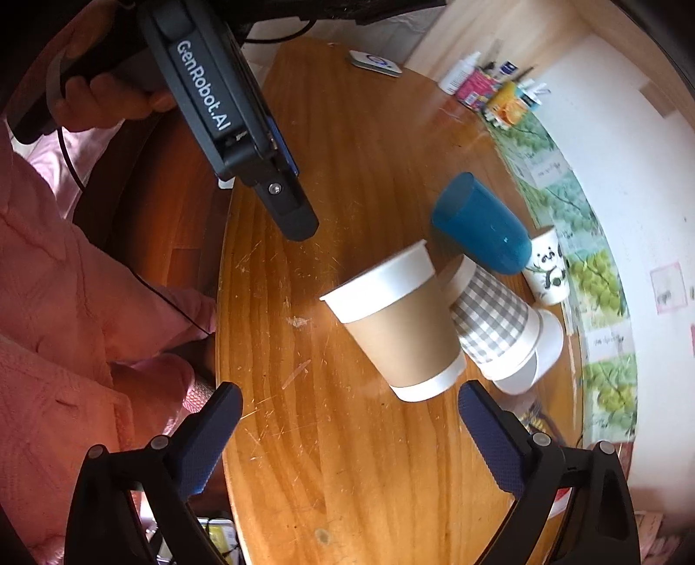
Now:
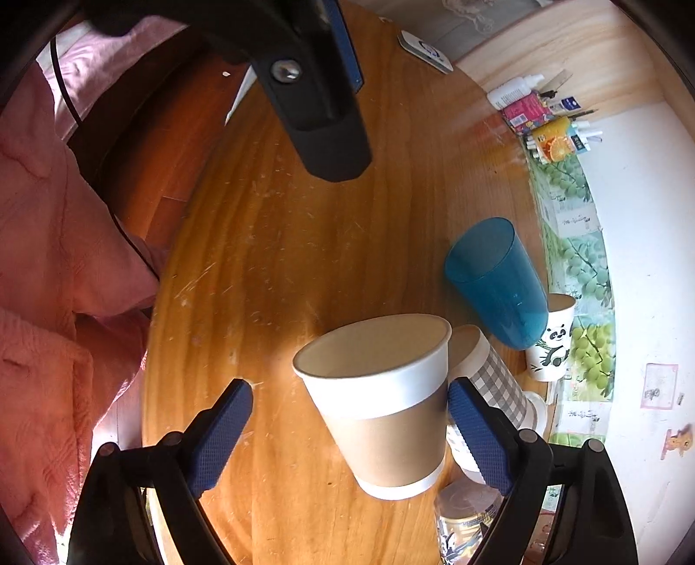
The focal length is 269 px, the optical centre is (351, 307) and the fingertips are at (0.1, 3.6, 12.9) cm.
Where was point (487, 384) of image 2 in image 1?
[479, 294]
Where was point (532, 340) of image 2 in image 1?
[522, 263]
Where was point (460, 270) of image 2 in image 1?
[440, 218]
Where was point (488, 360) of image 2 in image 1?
[476, 275]
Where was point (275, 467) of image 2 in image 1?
[333, 391]
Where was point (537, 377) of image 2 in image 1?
[546, 301]
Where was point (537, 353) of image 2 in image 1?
[537, 279]
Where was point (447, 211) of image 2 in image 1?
[423, 183]
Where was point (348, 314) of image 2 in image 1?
[365, 262]
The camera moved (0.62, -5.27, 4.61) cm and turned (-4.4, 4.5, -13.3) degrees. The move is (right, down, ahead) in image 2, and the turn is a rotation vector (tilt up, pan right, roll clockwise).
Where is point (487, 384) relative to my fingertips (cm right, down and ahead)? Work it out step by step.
Match in image 1: (479, 294)
Lens distortion: too large to triangulate
Depth ≈ 13.3 cm
Right of the camera ≈ 7.6 cm
Down from the camera ≈ 4.4 cm
Offset = (right, down, depth) − fingertips = (7.6, 4.4, 13.3) − (0.1, 3.6, 12.9) = (7.5, 0.8, 0.4) cm
Is that point where the fingertips would close? no
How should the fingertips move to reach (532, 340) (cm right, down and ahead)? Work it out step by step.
Match in image 1: (522, 263)
Lens distortion: too large to triangulate
Depth ≈ 18.9 cm
Right of the camera ≈ 15.3 cm
Down from the camera ≈ 2.8 cm
Offset = (right, down, depth) − fingertips = (15.3, 2.8, 18.9) − (0.1, 3.6, 12.9) = (15.2, -0.8, 6.0) cm
Is that point where the fingertips would close? no
